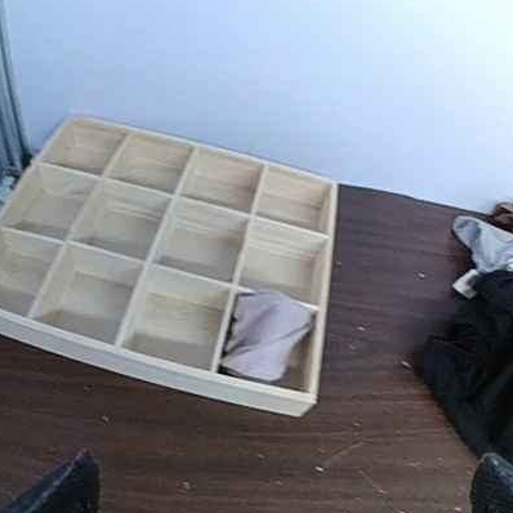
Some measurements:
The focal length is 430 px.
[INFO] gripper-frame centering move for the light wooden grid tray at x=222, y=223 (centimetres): left 7, down 6
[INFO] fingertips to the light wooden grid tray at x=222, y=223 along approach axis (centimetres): 35
